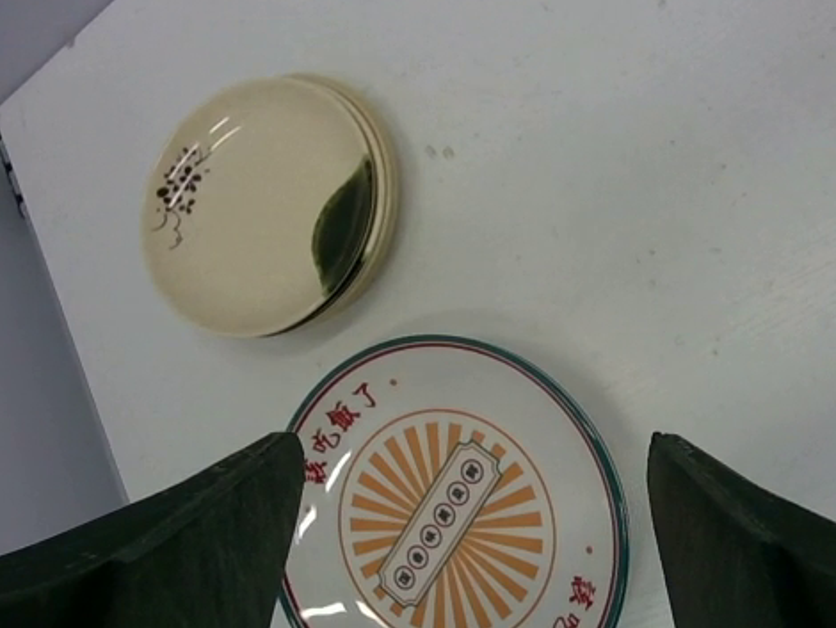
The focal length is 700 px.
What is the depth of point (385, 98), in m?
0.398
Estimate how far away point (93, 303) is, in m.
0.477
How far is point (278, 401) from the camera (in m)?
0.419
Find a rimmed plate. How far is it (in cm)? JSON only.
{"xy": [456, 570], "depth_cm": 35.7}
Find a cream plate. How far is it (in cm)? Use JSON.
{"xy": [258, 214], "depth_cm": 40.3}
